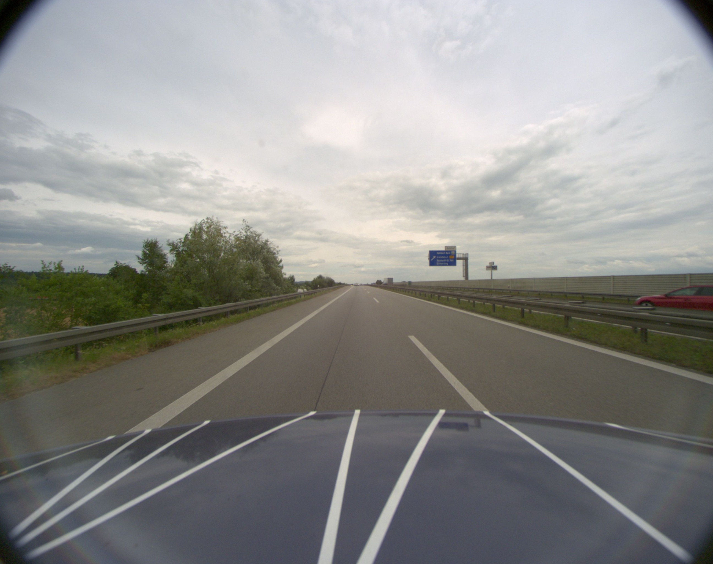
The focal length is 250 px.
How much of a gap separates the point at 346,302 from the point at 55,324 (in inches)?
596

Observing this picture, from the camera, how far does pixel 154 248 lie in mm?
17898

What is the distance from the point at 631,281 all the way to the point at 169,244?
36.7m

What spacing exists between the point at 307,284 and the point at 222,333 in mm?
57670

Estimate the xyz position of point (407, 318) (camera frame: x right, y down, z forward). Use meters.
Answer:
(2.14, 1.46, 10.83)

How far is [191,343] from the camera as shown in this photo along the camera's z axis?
7310 millimetres

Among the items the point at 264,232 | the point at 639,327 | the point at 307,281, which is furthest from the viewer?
the point at 307,281

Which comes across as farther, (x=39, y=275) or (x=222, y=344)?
(x=39, y=275)

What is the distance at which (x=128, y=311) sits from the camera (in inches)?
439

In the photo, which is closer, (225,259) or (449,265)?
(225,259)

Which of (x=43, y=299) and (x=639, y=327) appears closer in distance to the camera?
(x=639, y=327)

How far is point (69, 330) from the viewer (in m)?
11.0

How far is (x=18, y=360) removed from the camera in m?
4.06

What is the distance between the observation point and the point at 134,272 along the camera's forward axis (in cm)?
1706

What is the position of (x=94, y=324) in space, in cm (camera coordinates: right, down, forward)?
(-981, 146, 932)

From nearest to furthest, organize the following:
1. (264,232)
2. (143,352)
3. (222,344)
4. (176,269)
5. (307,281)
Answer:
(143,352) < (222,344) < (176,269) < (264,232) < (307,281)

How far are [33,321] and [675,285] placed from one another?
113 feet

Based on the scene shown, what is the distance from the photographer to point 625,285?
20178 mm

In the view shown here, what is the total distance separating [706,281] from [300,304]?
26.1 m

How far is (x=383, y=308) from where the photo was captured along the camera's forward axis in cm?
1528

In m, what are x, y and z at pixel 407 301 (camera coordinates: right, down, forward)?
(3.95, 1.34, 19.87)

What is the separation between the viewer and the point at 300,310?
600 inches

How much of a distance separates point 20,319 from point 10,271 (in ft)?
8.57
